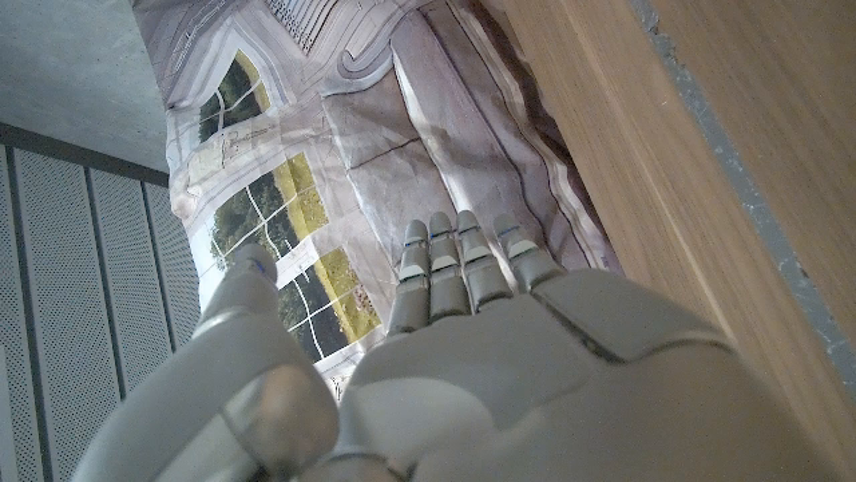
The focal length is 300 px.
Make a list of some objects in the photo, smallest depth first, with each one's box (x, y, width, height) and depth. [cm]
- wooden panel: [506, 0, 350, 478], 31.0 cm
- grey perforated metal panel: [90, 170, 81, 222], 116.7 cm
- grey perforated metal panel: [144, 183, 57, 164], 132.9 cm

